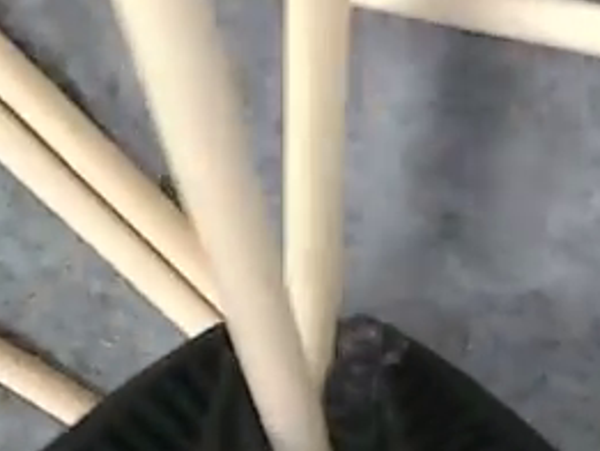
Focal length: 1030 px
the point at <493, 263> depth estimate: 135 millimeters.
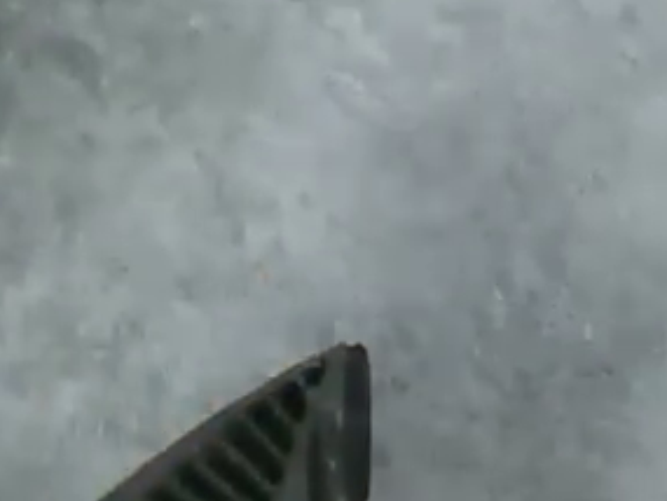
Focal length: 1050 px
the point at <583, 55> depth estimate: 257 millimeters.
